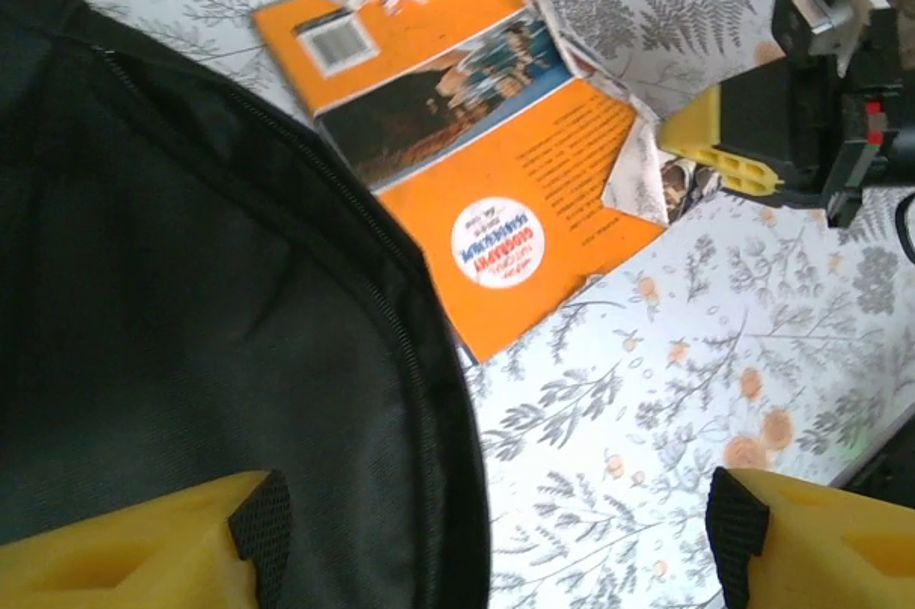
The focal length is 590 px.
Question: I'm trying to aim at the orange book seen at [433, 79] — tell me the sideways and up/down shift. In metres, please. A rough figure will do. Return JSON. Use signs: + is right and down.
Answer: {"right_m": -0.03, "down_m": -0.03}

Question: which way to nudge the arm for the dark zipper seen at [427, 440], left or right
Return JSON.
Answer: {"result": "left"}

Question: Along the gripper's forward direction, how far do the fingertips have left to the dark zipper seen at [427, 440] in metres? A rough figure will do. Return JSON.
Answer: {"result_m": 0.11}

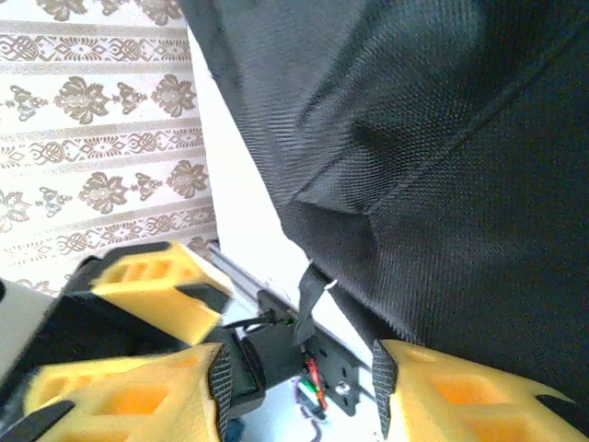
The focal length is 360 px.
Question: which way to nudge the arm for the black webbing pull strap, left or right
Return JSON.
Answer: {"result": "right"}

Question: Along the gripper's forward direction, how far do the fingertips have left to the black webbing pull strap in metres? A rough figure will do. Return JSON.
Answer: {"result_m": 0.24}

